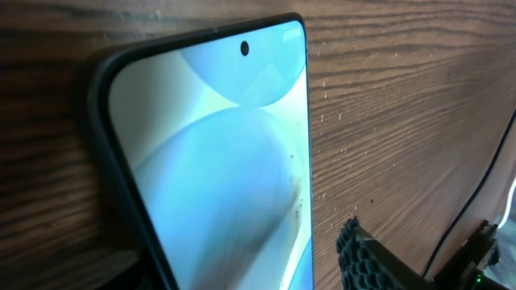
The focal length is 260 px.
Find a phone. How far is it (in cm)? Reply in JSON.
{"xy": [192, 107], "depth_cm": 6.9}
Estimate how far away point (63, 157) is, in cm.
6.6
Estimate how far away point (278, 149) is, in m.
0.096
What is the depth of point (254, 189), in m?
0.093
